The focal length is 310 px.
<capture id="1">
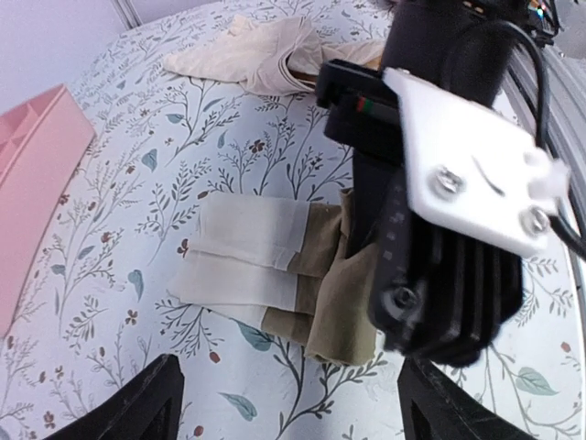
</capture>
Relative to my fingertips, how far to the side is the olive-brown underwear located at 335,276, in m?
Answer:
Right by 0.02 meters
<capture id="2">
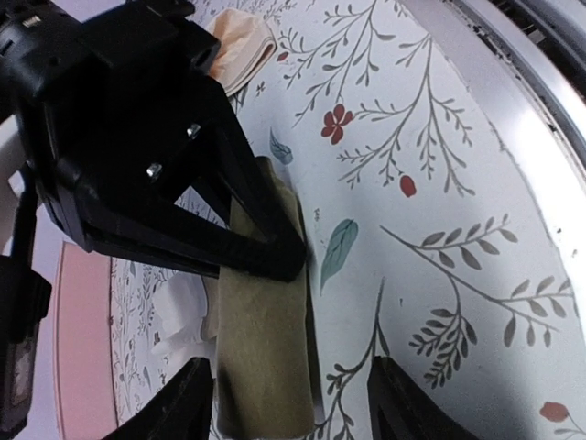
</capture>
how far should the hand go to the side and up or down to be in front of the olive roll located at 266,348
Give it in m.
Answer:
Left by 0.01 meters and up by 0.00 meters
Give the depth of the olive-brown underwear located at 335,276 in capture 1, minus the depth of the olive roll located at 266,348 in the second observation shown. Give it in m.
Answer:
0.05 meters
